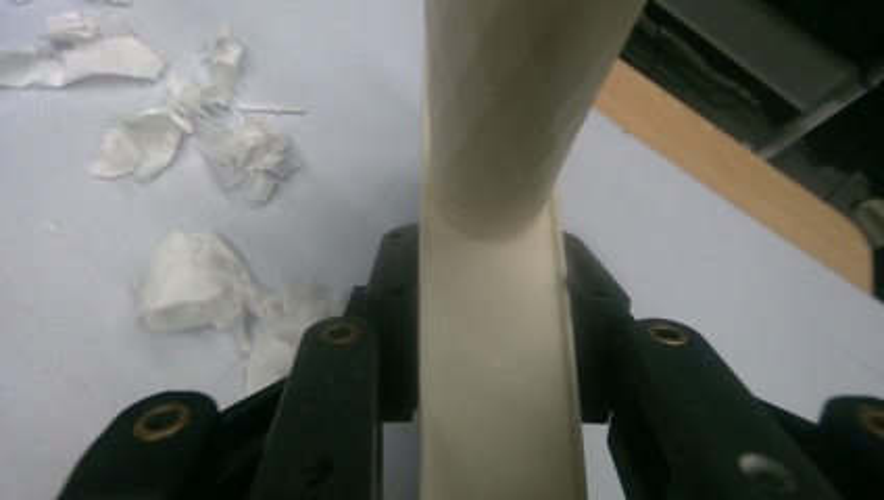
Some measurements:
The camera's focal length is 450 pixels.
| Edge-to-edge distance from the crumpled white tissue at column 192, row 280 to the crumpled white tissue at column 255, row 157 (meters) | 0.019 |
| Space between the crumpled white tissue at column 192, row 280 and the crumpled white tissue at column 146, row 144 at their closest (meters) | 0.030 |
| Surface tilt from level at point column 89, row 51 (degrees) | 1 |
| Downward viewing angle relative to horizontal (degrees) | 58 |
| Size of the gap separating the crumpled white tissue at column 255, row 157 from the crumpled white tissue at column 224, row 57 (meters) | 0.011 |
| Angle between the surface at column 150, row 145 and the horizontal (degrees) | 0 |
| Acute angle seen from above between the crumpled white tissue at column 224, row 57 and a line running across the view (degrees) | 85 |
